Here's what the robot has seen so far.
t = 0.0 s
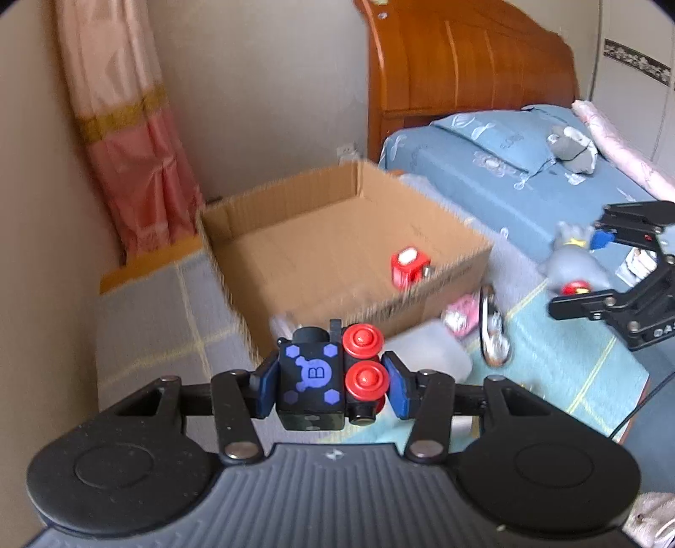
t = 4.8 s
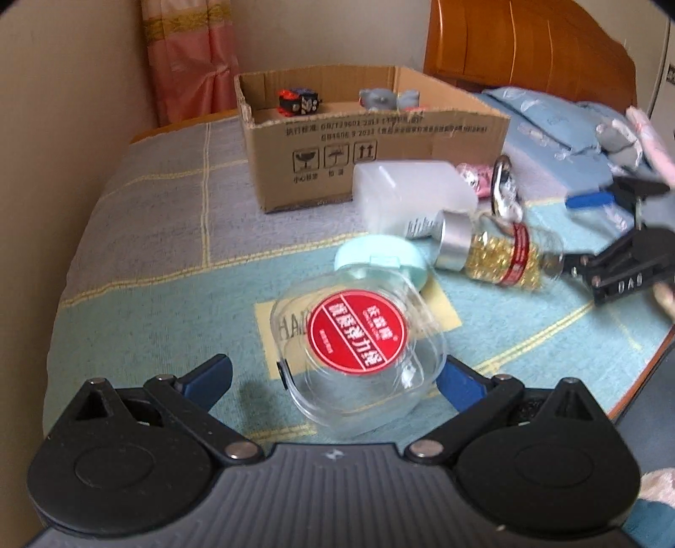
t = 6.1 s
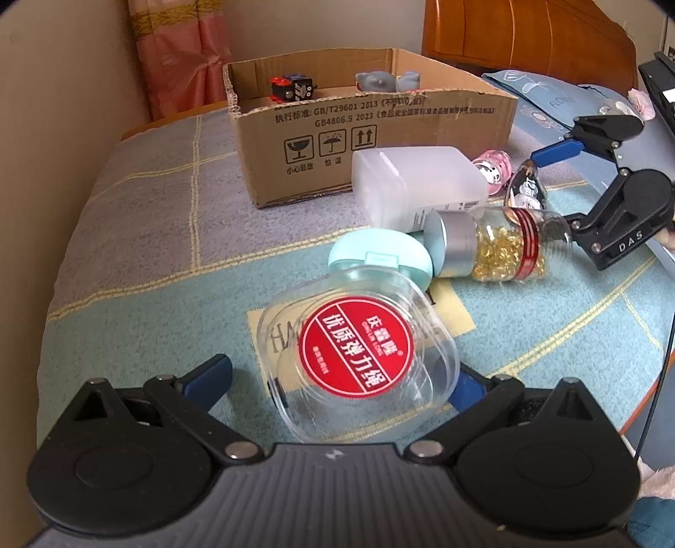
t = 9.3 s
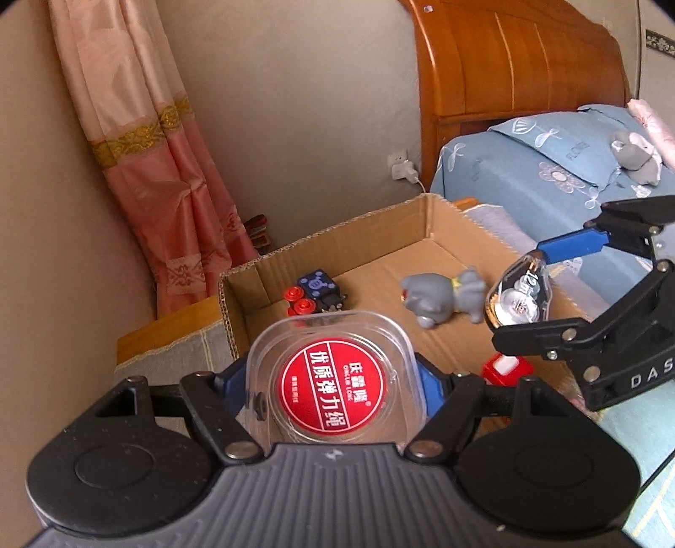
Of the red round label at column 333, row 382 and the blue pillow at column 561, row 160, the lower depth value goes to the red round label.
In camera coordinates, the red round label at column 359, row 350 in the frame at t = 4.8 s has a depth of 12.8 centimeters.
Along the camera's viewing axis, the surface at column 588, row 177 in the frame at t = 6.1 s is 49.9 centimeters out.
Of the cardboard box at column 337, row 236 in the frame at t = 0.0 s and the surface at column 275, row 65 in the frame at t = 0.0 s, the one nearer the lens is the cardboard box at column 337, row 236 in the frame at t = 0.0 s.
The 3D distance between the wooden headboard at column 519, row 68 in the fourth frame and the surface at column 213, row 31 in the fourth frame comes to 102.0 centimeters.
